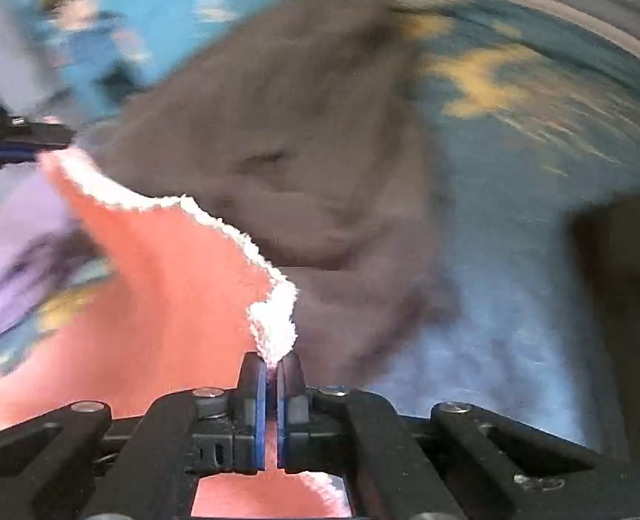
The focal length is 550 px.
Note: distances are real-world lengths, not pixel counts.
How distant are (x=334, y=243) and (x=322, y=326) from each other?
0.044m

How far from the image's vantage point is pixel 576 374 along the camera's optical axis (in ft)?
0.660

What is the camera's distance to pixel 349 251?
27.9 centimetres

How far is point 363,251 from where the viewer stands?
0.900 feet

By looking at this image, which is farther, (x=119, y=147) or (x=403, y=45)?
(x=119, y=147)

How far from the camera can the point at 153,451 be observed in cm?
7.4

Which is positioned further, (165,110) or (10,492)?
(165,110)

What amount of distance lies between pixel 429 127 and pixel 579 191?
0.120m

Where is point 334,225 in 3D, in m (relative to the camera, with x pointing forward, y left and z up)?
(0.293, -0.008, 0.018)

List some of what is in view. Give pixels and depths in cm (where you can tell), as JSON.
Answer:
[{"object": "quilted bedspread", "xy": [533, 137], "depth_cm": 29.4}, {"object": "pink towel", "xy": [155, 285]}]

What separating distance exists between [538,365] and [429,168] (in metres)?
0.133

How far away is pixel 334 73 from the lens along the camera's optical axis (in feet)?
1.243

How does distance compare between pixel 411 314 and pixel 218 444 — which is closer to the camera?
pixel 218 444

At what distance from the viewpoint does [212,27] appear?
0.518 meters

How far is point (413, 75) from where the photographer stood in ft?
1.248

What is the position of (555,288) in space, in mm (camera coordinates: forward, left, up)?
(230, -105, -13)

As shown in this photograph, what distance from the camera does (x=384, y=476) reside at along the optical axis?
0.069 metres
